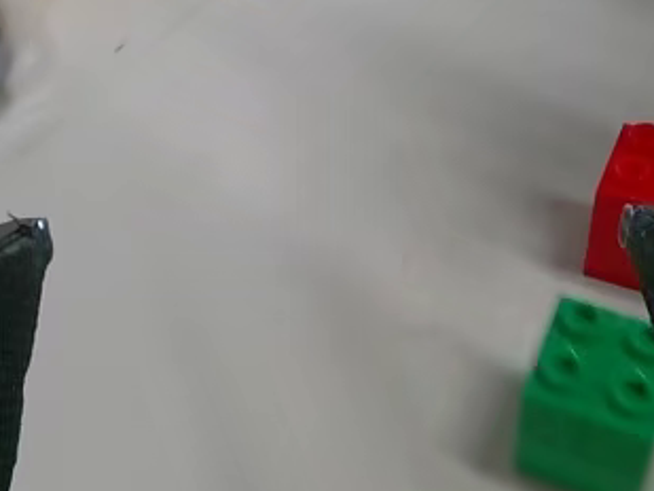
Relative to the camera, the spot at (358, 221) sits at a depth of 29 cm.
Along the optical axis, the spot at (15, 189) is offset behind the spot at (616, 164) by 8 cm.
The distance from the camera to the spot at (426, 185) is 30 cm.
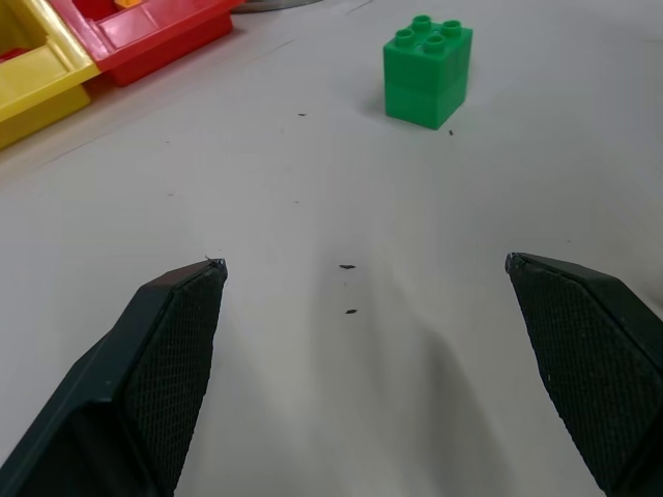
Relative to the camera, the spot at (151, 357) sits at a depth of 6 cm.
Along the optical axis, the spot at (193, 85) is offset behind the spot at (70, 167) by 4 cm.
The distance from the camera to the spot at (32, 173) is 24 cm.
